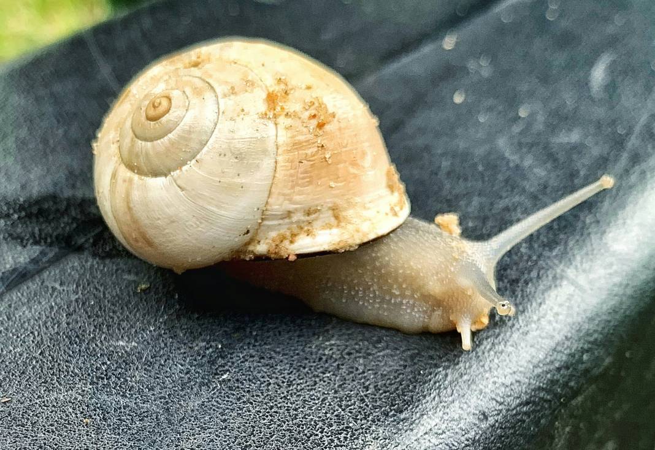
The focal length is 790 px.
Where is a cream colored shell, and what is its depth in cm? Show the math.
Location: (243, 160)
Opposite edges: (94, 152), (392, 165)
Apparent size = √((392 − 94)² + (165 − 152)²) = 298 px
Actual size ≈ 1.8 cm
Depth = focal length × actual size / apparent size = 790 × 1.8 / 298 = 4.8 cm
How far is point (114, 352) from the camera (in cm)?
5.0
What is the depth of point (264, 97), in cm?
4.7
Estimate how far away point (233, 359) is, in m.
0.050
